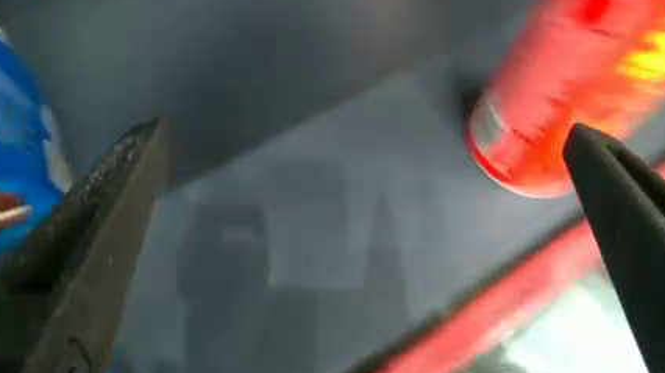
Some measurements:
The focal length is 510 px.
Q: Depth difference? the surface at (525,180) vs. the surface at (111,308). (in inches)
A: around 6 inches
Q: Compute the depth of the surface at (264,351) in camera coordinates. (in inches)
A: around 9 inches
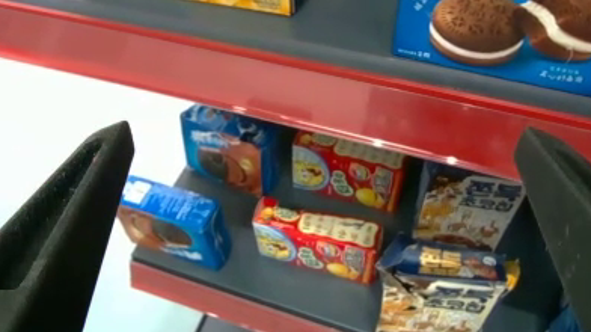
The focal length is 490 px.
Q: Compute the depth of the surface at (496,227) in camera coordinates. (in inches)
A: around 23 inches
